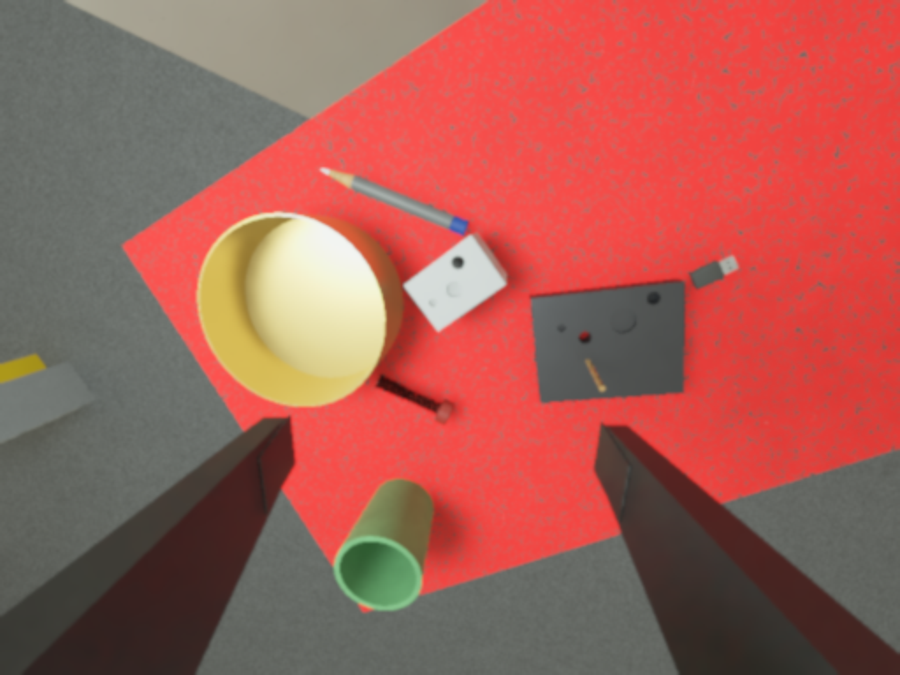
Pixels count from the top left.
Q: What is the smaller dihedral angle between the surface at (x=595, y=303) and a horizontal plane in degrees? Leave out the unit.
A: 0
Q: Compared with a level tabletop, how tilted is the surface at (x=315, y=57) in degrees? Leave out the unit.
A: 90
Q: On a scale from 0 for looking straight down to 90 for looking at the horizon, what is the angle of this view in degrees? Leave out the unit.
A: 18
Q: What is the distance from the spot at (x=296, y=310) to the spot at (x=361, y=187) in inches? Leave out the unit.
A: 5
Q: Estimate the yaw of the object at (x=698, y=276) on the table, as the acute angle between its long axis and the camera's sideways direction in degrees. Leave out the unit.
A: 30
